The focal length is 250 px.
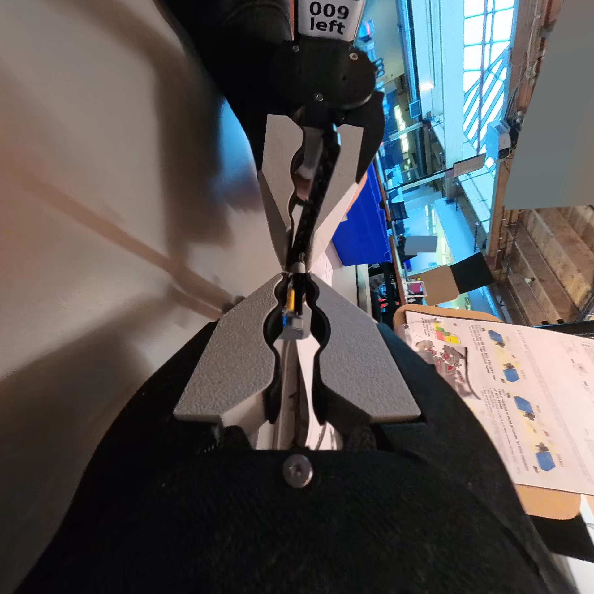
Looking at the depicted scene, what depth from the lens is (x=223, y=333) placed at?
89mm

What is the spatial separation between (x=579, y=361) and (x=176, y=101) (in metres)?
0.760

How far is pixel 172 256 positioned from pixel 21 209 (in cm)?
6.8

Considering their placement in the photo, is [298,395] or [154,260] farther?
[298,395]

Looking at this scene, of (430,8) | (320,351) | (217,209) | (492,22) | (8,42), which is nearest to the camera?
(320,351)

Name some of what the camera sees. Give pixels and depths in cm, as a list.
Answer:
- beam (310, 218): 14.2 cm

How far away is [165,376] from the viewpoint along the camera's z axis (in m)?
0.073

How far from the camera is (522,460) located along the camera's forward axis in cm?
37.6

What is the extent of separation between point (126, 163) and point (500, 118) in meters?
6.466

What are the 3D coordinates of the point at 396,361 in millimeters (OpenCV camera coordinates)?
(31, 20, 78)

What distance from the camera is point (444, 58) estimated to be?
480.6 cm

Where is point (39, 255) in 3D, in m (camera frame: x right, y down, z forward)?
(-0.105, -0.017, 0.102)

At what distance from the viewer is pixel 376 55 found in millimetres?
4932

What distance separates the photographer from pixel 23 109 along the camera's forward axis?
106 millimetres

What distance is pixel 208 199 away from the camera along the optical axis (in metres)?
0.202

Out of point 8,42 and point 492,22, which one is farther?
point 492,22

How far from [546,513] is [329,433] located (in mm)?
361

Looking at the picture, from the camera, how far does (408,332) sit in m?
0.487
